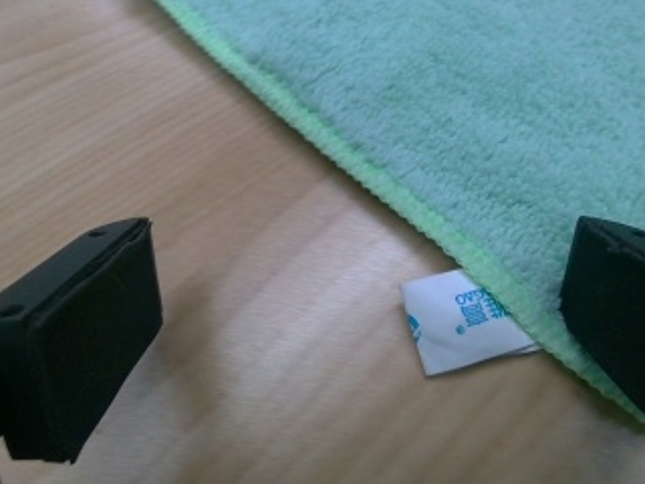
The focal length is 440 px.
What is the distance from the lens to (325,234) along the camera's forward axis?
10.9 cm

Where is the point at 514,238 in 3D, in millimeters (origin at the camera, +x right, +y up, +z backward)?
(42, 1, -94)

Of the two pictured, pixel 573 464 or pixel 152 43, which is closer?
pixel 573 464

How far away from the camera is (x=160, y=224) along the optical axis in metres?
0.11

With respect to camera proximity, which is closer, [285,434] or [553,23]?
[285,434]

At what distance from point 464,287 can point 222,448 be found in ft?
0.20

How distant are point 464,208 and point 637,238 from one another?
3.4 cm

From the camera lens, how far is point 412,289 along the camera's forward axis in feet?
0.33

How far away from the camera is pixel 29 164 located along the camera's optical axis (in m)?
0.12

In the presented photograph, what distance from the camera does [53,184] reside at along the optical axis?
12.1 cm

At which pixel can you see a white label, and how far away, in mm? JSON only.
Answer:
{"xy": [460, 321], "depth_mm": 96}

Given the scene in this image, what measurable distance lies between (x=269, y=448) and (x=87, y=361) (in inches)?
1.66

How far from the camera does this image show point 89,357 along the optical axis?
0.222 feet

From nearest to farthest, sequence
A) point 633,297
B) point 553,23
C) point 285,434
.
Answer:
point 633,297 < point 285,434 < point 553,23

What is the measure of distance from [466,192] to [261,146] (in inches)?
2.23

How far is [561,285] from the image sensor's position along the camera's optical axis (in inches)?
3.51

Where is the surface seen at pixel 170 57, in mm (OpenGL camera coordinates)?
(-48, 58, -137)

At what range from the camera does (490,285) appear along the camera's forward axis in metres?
0.09
